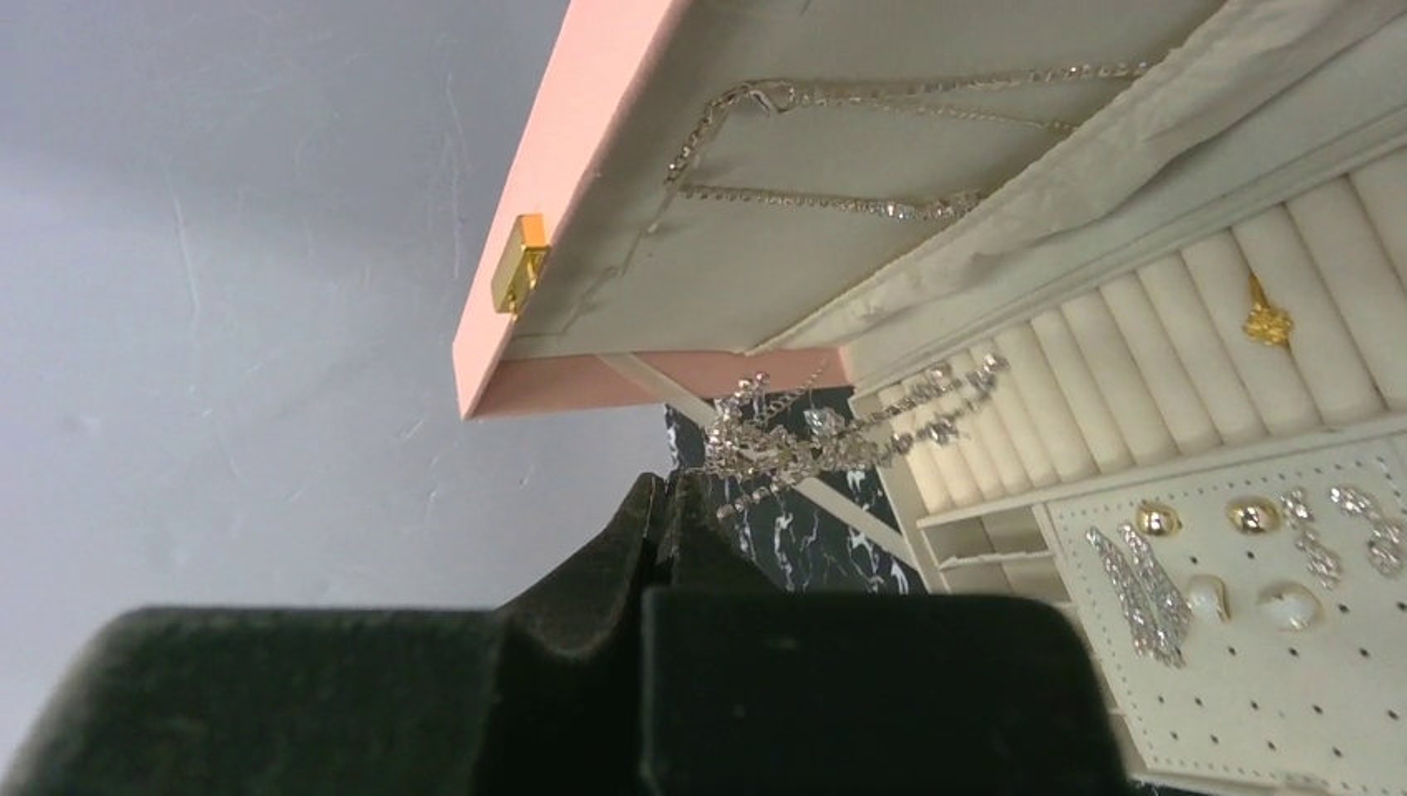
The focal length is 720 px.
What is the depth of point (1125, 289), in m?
0.224
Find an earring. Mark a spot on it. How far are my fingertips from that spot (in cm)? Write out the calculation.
Where the fingertips would meet: pixel (666, 490), depth ≈ 14.9 cm
Earring: pixel (1326, 567), depth ≈ 18.9 cm
Forward = object depth − fingertip depth = 18.9 − 14.9 = 4.0 cm
Right of the fingertips ≈ 17.3 cm
Down from the fingertips ≈ 2.6 cm
Distance = √(forward² + right² + down²) = √(4.0² + 17.3² + 2.6²) = 17.9 cm
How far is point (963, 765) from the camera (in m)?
0.029
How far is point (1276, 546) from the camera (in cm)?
20.0
